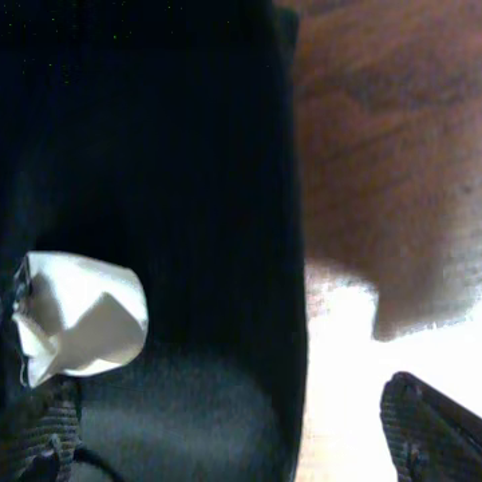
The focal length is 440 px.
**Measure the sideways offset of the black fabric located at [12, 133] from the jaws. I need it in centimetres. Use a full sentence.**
Compared with the fingertips, the black fabric located at [12, 133] sits off to the side by 5.4 cm to the left.

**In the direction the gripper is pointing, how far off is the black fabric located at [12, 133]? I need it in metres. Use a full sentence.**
Counting only the direction the gripper points, the black fabric located at [12, 133] is ahead of the jaw tips by 0.038 m.

